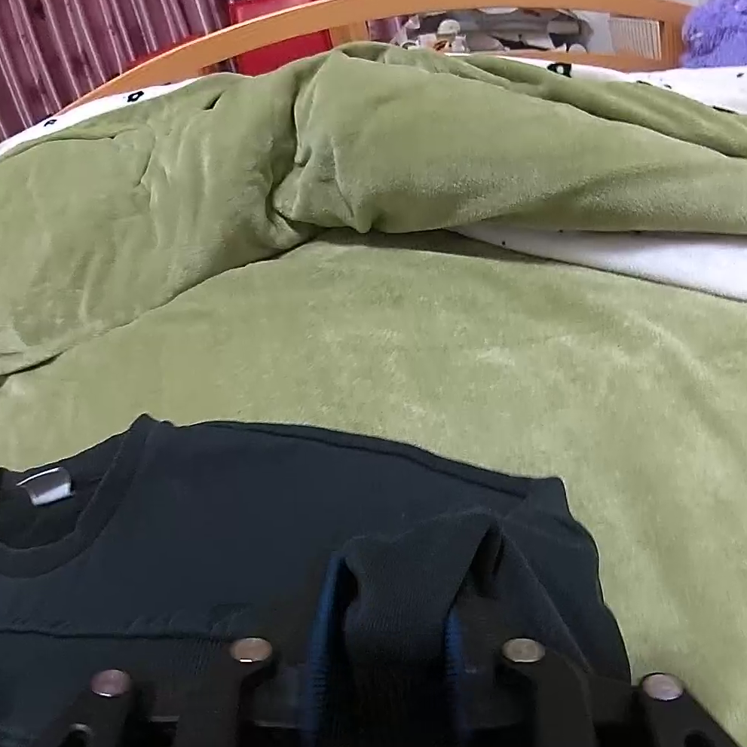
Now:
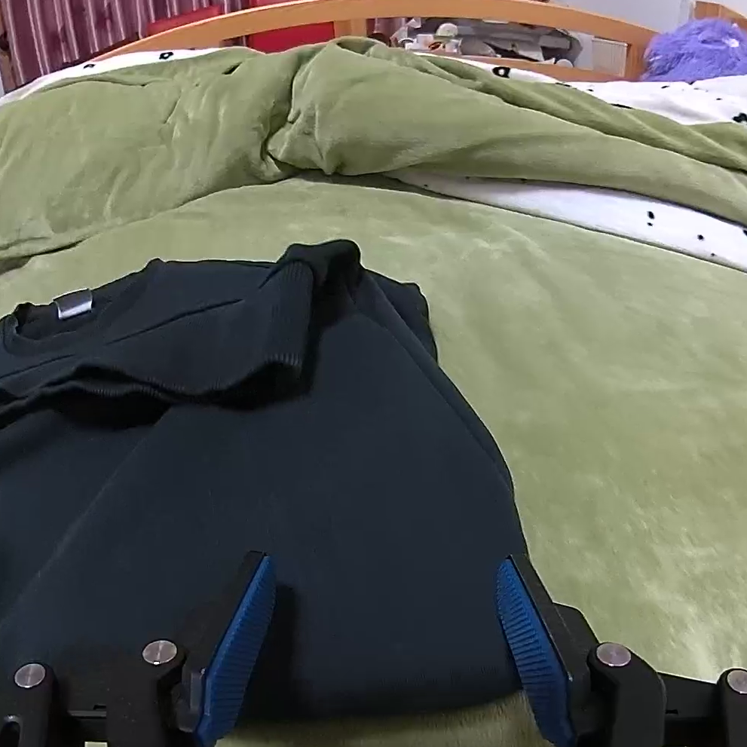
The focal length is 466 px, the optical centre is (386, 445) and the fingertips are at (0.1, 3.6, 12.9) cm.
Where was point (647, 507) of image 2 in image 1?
out of view
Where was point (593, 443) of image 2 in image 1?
out of view
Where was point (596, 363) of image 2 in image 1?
out of view
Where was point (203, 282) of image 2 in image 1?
[209, 470]
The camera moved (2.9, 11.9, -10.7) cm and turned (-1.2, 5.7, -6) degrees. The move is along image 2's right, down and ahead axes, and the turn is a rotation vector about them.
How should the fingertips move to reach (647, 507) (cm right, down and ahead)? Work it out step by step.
Match in image 1: out of view, so can't triangulate
Depth by eye ≈ 18.8 cm
Right of the camera ≈ 11.9 cm
Down from the camera ≈ 2.8 cm
From the fingertips = (right, down, depth) − fingertips = (11.9, 2.8, 18.8) − (0.1, 3.6, 12.9) = (11.8, -0.8, 5.9) cm
Between the fingers? no
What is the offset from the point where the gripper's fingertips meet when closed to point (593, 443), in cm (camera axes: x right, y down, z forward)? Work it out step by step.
Match in image 1: out of view, so can't triangulate
Depth by eye ≈ 21.3 cm
Right of the camera ≈ 10.2 cm
Down from the camera ≈ -0.1 cm
From the fingertips = (right, down, depth) − fingertips = (10.2, -0.1, 21.3) − (0.1, 3.6, 12.9) = (10.1, -3.7, 8.4) cm
Between the fingers? no
